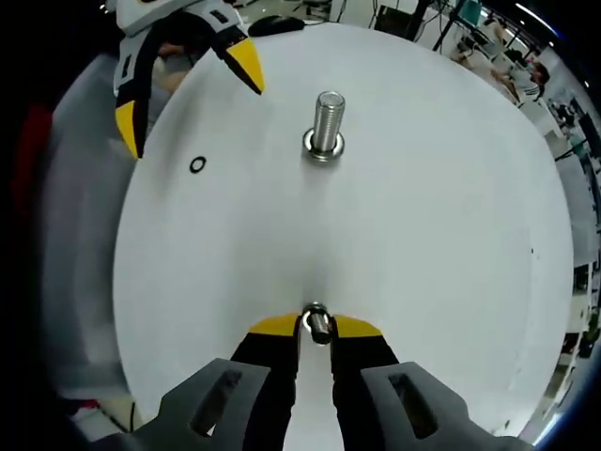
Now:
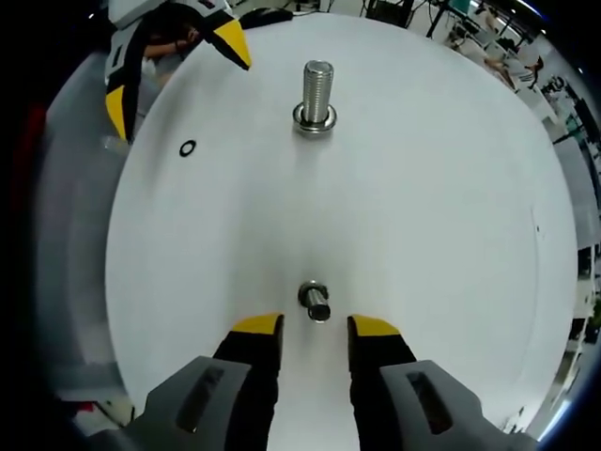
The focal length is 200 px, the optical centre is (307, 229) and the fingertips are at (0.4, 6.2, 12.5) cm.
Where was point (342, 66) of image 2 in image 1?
[349, 84]
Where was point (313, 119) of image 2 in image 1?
[322, 148]
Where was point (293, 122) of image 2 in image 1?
[302, 147]
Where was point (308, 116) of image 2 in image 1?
[317, 144]
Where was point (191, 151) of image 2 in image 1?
[201, 168]
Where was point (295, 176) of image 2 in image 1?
[302, 199]
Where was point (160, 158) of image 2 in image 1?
[169, 172]
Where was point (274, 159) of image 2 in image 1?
[284, 182]
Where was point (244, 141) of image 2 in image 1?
[255, 162]
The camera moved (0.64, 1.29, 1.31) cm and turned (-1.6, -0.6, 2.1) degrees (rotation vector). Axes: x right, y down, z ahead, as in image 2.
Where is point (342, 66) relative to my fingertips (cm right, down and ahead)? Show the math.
Match in image 1: (349, 84)
Lens distortion: too large to triangulate
Estimated depth: about 18.0 cm
Right of the camera: about 4.3 cm
Down from the camera: about -19.9 cm
From the fingertips = (right, down, depth) - fingertips = (4.3, -19.9, 18.0) - (0.4, 6.2, 12.5) = (3.9, -26.1, 5.5) cm
If I closed now, would that point be between the fingertips? no
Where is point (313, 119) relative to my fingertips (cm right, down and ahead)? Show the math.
Match in image 1: (322, 148)
Lens distortion: too large to triangulate
Estimated depth: about 13.9 cm
Right of the camera: about 0.5 cm
Down from the camera: about -8.6 cm
From the fingertips = (right, down, depth) - fingertips = (0.5, -8.6, 13.9) - (0.4, 6.2, 12.5) = (0.1, -14.8, 1.4) cm
If I closed now, would that point be between the fingertips? no
